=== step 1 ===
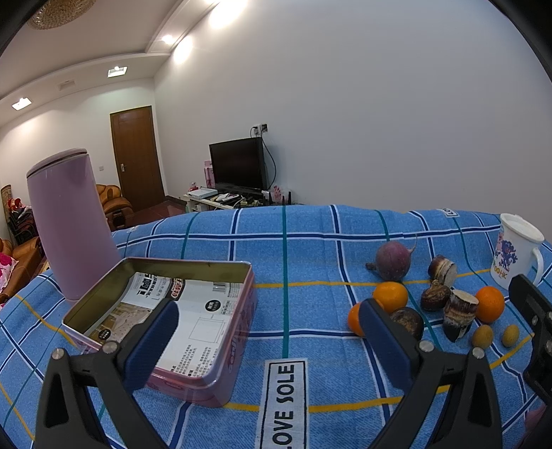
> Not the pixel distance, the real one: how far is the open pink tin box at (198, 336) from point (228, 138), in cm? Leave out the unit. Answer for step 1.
218.5
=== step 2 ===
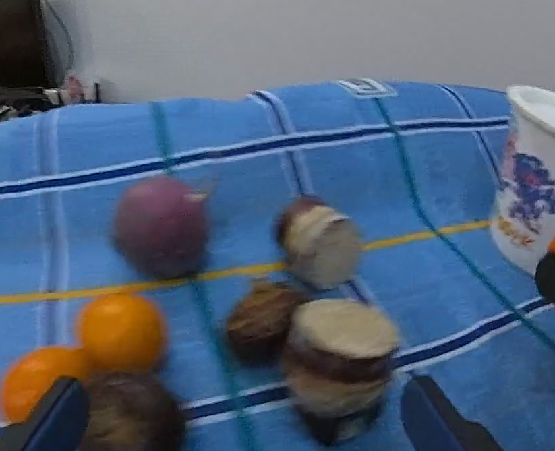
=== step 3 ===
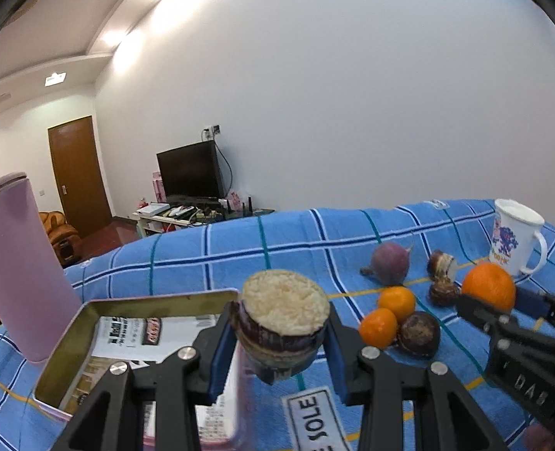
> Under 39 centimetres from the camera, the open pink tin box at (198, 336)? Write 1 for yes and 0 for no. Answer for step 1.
1
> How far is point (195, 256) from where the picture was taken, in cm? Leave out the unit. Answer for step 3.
29.6
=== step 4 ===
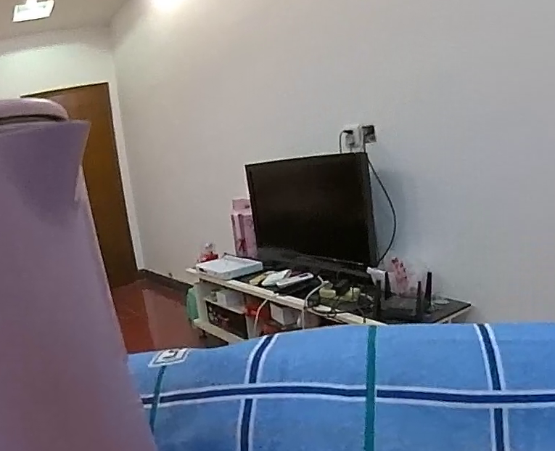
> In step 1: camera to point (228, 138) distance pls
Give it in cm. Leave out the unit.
208.7
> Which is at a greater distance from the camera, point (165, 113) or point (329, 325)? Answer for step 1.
point (165, 113)
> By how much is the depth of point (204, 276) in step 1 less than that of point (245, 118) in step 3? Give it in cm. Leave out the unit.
124.0
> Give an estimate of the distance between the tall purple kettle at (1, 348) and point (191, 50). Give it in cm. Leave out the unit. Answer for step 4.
298.5
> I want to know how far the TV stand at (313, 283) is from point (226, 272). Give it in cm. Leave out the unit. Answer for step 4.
52.0
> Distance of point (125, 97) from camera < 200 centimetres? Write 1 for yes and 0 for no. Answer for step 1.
0
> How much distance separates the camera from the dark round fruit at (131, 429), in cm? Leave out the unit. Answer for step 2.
11.7
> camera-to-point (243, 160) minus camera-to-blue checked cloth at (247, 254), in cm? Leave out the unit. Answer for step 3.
133.0
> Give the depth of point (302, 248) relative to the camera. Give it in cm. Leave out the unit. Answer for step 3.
30.4
